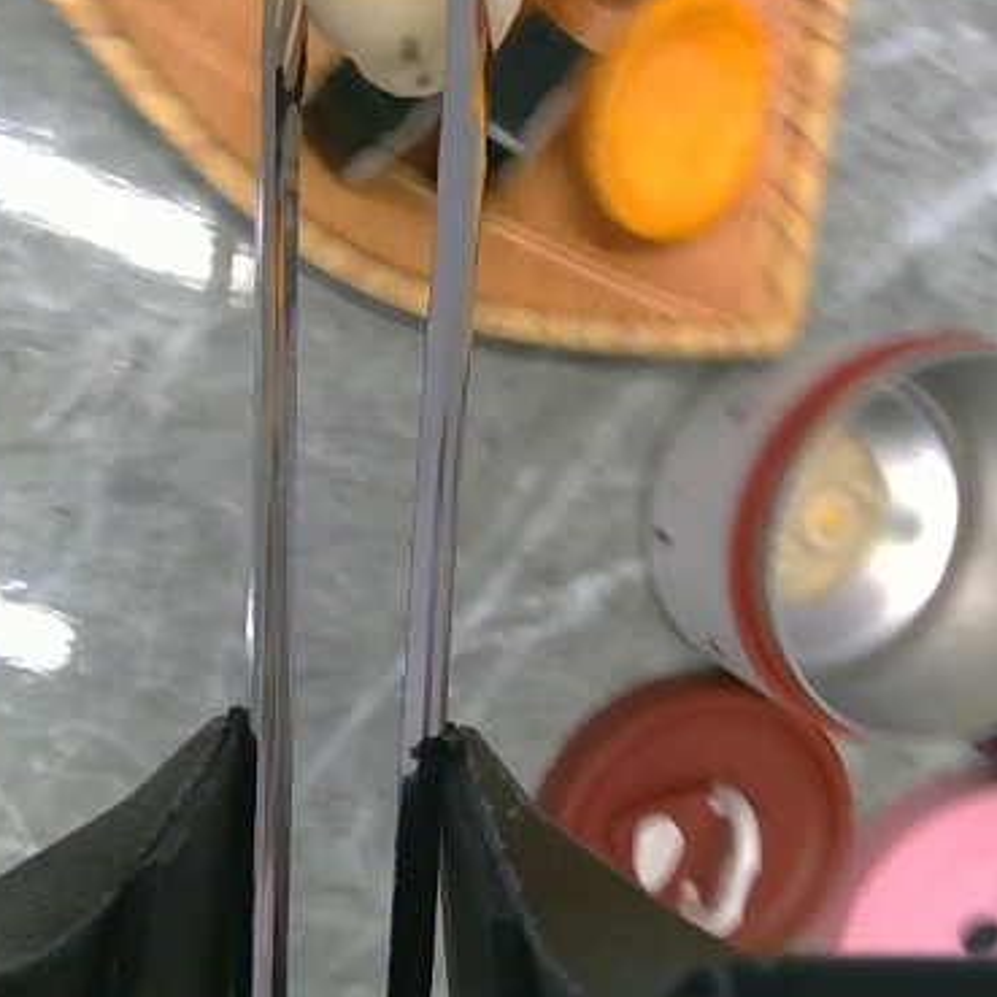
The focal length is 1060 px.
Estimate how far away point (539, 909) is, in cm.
8.2
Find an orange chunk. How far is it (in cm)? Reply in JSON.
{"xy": [676, 104], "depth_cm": 27.6}
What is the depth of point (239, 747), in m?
0.133
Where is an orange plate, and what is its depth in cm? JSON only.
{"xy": [720, 274], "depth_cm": 30.2}
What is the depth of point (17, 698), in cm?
32.1
